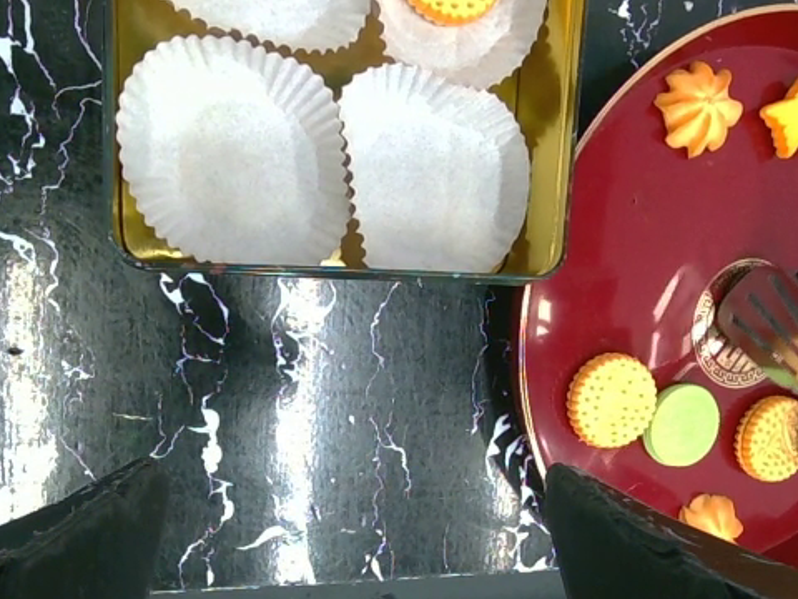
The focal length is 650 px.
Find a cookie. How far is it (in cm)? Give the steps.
Location: (612, 400)
Edges: (611, 353), (611, 448)
Size in pixels = 448 - 353 = 95 px
Actual size ≈ 4.8 cm
Distance from the camera = focal length · actual size / size in pixels = 650 · 4.8 / 95 = 32.8 cm
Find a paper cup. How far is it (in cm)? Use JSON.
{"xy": [507, 29], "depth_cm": 27.6}
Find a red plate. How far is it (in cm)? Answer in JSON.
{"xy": [632, 220], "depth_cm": 32.0}
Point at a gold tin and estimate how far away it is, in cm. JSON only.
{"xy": [552, 153], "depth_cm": 26.3}
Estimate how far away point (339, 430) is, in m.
0.301
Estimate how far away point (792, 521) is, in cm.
38.9
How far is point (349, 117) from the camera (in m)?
0.252
